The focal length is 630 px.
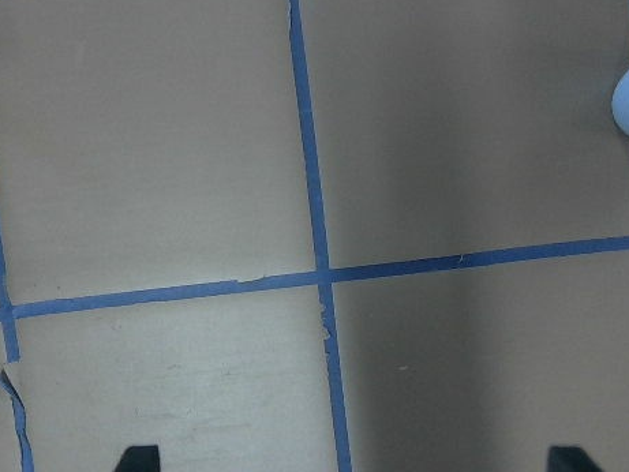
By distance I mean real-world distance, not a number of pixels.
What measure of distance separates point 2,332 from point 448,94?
376mm

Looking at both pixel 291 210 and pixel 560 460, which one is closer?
pixel 560 460

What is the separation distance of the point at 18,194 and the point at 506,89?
1.203 ft

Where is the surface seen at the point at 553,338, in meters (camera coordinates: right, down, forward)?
(0.175, 0.076, 0.468)

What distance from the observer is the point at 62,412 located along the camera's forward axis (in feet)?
1.566

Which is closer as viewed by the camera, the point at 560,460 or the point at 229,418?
the point at 560,460

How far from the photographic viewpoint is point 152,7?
457mm

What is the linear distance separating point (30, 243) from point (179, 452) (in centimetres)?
19.3

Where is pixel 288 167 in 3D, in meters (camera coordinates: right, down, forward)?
(-0.019, -0.051, 0.463)

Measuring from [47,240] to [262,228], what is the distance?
16.2 cm

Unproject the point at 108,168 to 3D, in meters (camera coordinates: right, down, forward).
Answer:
(-0.153, -0.050, 0.465)

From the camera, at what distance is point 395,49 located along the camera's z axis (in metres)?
0.457

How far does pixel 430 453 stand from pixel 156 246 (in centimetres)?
25.7

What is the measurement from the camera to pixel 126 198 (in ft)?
1.530

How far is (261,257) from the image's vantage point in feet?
1.535

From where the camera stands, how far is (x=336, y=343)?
471mm

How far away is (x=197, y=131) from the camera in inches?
18.21

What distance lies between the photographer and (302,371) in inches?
18.61

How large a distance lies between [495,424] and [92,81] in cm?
39.2

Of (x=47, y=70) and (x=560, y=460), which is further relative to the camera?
(x=47, y=70)

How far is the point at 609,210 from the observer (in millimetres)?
462
